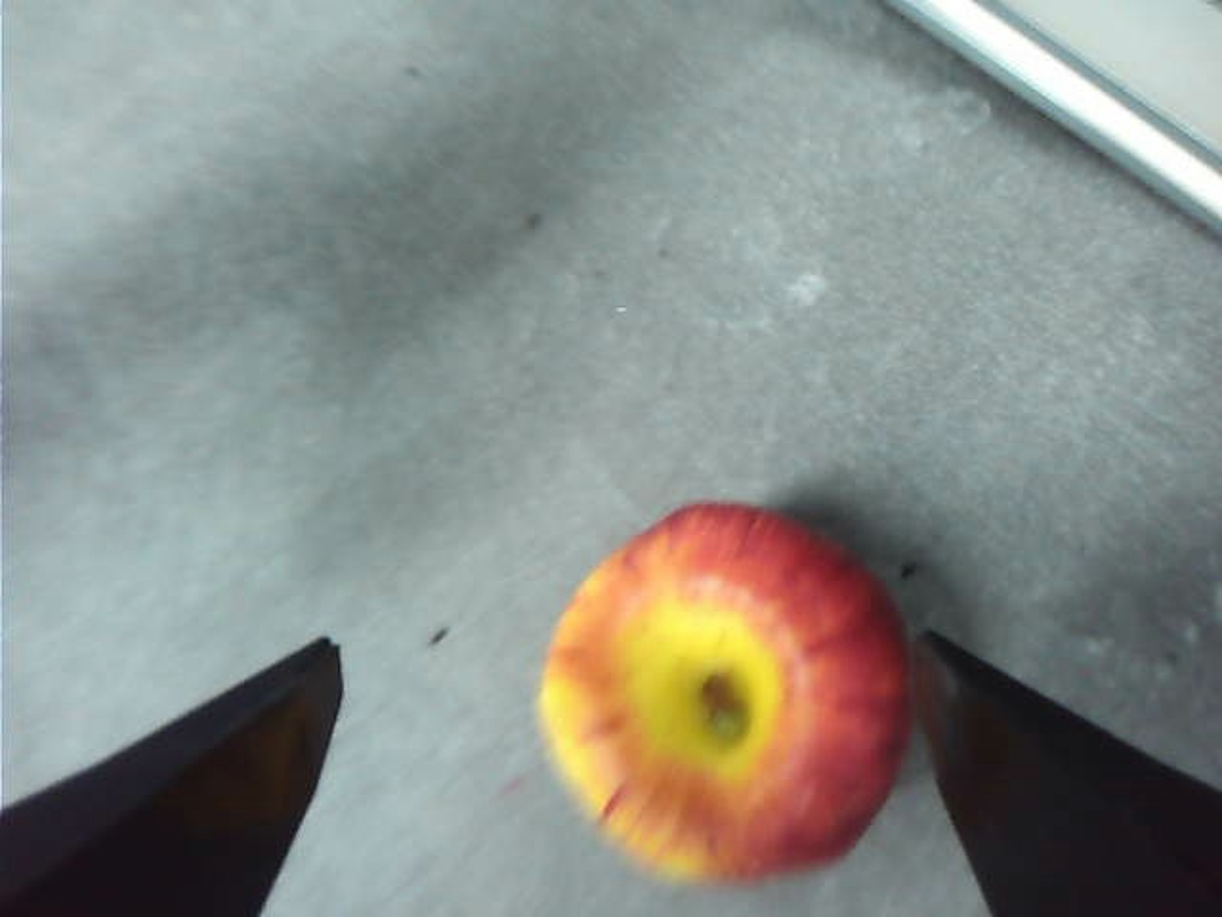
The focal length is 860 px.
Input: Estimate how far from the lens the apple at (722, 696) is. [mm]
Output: I'd say 153 mm.
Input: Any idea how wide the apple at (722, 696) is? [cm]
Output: I'd estimate 6.7 cm.
